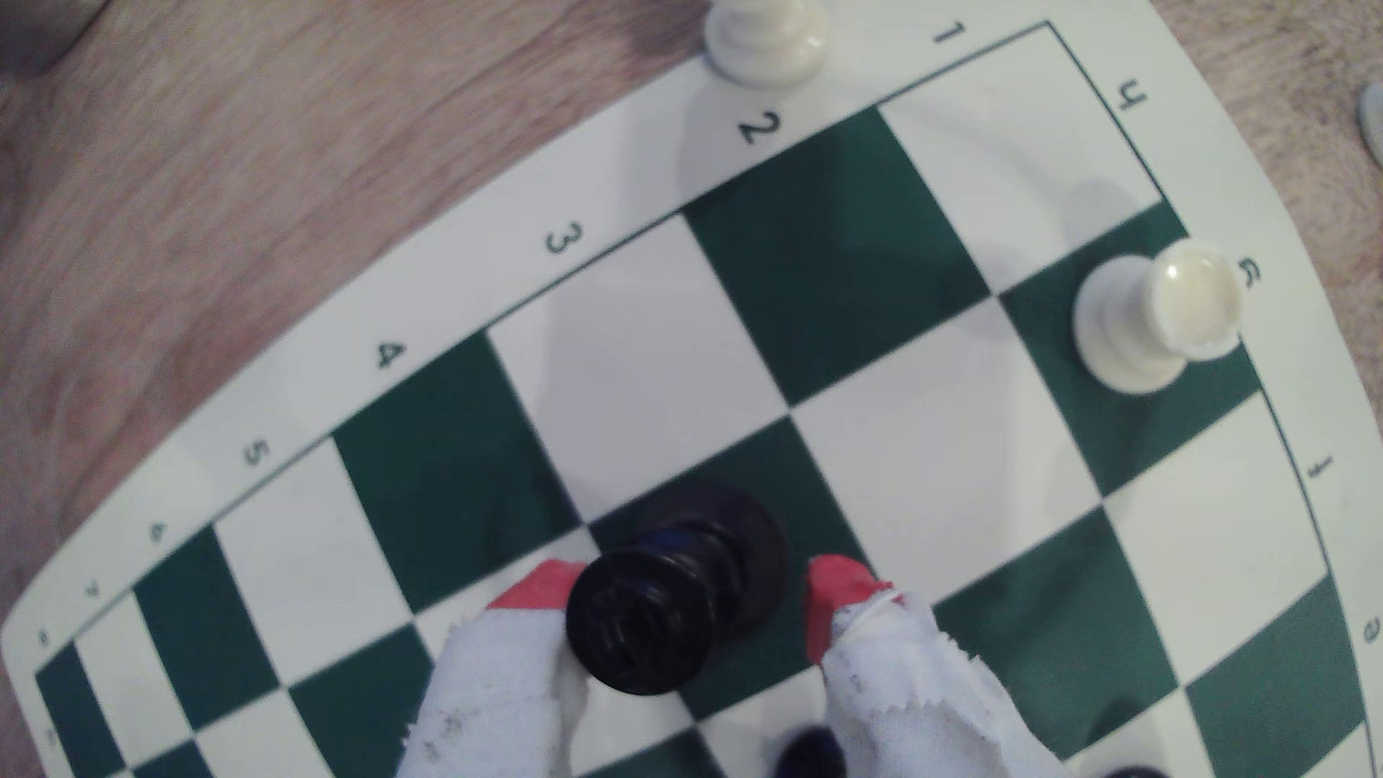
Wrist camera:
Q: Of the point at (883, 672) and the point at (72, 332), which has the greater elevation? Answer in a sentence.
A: It's the point at (883, 672).
